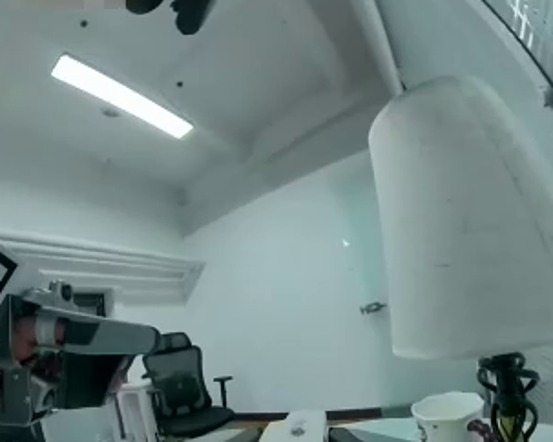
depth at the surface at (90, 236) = 2.8 m.
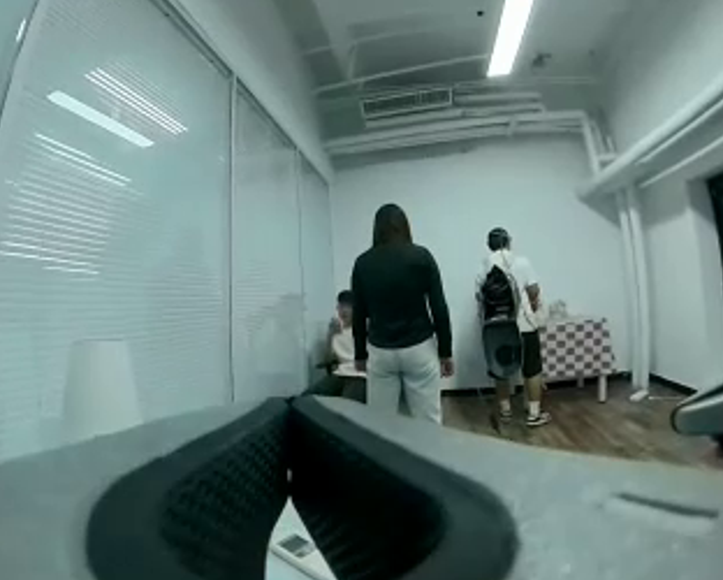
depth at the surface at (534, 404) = 2.9 m.
